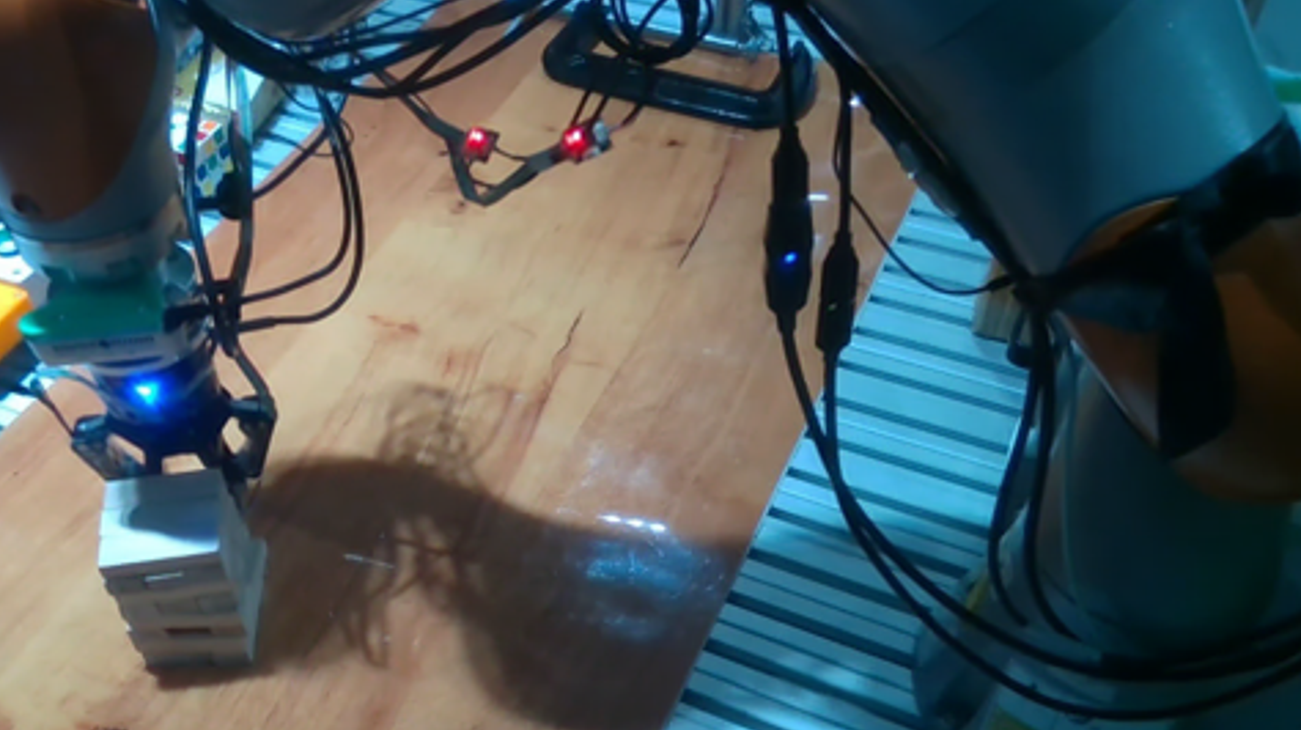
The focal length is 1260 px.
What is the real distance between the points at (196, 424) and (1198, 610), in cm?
62.0
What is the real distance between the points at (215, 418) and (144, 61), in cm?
26.8
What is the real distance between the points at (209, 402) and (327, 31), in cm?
32.5
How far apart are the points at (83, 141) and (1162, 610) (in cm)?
61.0
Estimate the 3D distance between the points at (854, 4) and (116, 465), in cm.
60.1
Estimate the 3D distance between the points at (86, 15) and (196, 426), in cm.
30.5
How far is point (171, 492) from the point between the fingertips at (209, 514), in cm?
3.7
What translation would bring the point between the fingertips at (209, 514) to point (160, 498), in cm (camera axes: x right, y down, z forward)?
-2.9, -1.3, -2.8
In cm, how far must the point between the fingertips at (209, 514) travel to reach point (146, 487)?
5.6
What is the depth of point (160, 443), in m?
0.86
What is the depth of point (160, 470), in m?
0.88
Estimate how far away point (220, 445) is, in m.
0.90
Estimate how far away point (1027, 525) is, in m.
0.70
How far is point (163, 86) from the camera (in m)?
0.69
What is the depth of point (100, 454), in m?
0.87
